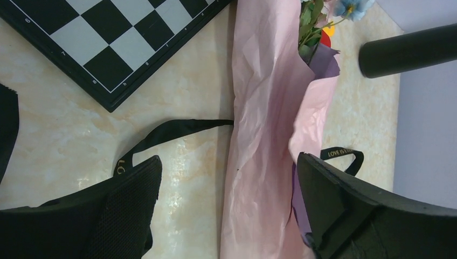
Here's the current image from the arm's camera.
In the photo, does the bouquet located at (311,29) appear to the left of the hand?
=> no
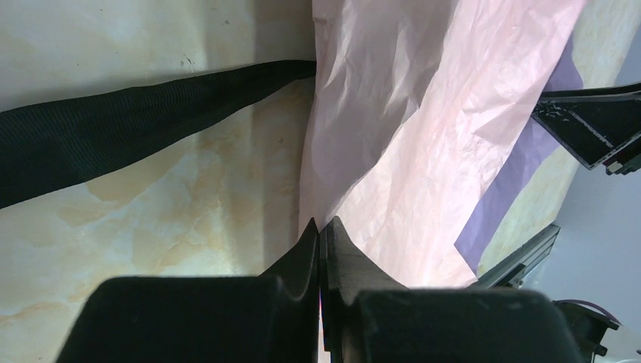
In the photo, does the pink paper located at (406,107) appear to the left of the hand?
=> no
